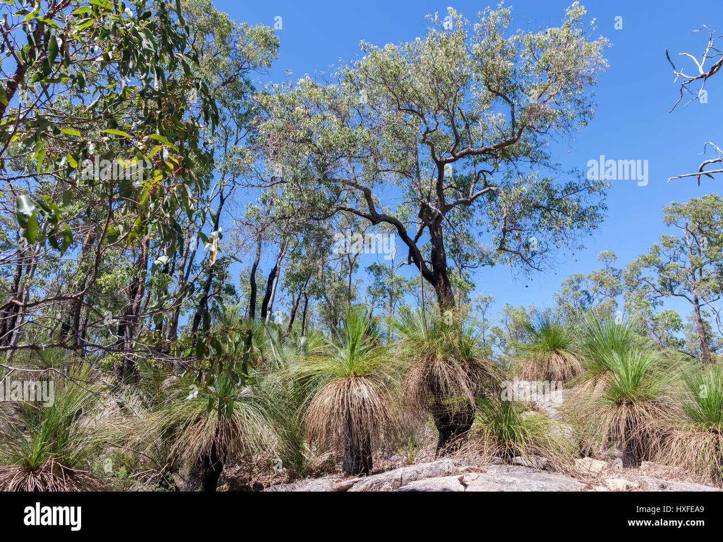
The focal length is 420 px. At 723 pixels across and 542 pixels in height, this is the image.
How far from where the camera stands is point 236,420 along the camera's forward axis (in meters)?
4.10

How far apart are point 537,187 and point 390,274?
12380mm

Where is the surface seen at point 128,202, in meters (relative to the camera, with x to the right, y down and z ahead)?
(-1.32, -0.39, 2.40)

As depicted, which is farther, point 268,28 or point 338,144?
point 268,28

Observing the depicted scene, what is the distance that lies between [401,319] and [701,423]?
11.1 ft

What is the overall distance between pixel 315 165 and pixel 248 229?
14.2 ft

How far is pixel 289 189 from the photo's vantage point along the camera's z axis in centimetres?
896

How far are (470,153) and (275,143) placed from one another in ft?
15.5

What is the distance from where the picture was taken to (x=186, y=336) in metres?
2.26

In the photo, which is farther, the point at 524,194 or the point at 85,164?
the point at 524,194

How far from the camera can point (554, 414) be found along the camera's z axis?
20.9ft

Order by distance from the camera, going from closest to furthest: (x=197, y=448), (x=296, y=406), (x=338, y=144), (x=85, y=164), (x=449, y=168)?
(x=85, y=164), (x=197, y=448), (x=296, y=406), (x=338, y=144), (x=449, y=168)

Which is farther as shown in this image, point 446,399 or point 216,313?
point 446,399

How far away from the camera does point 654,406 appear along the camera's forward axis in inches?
191

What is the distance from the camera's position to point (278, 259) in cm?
1507

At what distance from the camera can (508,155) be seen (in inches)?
441

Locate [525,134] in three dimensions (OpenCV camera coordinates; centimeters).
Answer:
(438, -364, 1118)

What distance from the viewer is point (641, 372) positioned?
501 cm

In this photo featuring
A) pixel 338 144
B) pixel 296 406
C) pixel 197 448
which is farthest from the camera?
pixel 338 144

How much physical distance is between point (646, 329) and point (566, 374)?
43.2 ft

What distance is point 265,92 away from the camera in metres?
12.4

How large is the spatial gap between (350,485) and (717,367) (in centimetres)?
503

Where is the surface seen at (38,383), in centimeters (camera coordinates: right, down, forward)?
(-305, 107, 400)
